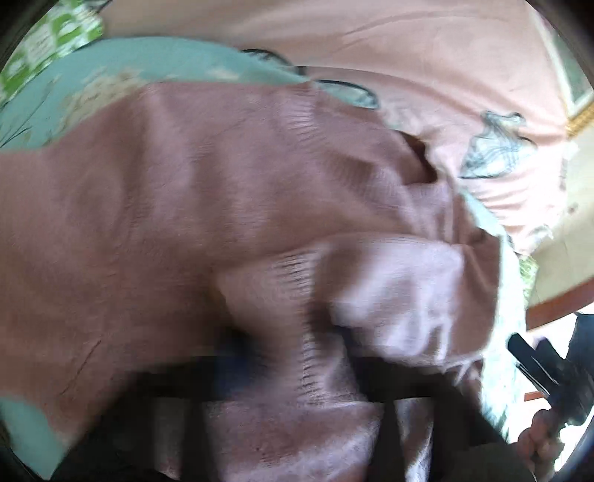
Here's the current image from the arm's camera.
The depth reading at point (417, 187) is eighteen centimetres.
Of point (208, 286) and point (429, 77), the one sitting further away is point (429, 77).
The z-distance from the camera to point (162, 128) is eleven centimetres.
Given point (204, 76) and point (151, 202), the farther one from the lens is point (204, 76).
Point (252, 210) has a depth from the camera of thirteen centimetres.
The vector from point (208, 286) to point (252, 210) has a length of five centimetres.
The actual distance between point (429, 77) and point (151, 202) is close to twenty-six centimetres.
